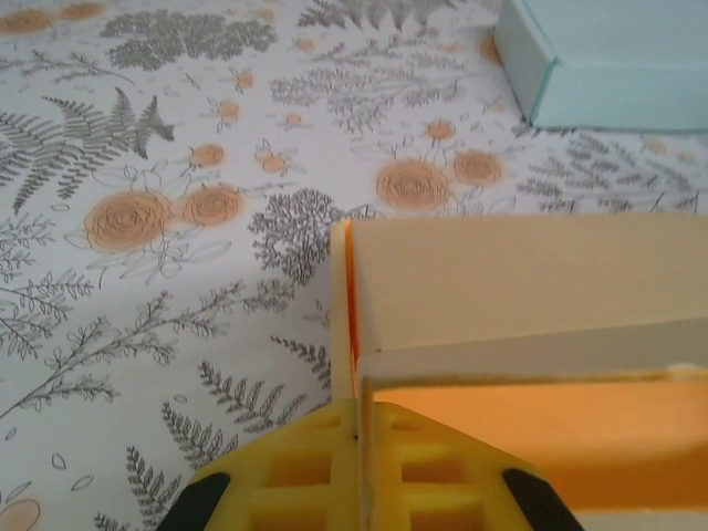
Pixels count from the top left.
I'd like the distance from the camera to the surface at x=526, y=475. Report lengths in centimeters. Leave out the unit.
6.1
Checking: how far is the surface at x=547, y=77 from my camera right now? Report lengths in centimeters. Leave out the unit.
24.6
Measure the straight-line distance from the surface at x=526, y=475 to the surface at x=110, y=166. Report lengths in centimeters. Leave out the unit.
25.1
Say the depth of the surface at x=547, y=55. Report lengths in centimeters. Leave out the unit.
24.4
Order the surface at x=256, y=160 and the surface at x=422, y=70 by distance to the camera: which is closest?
surface at x=256, y=160
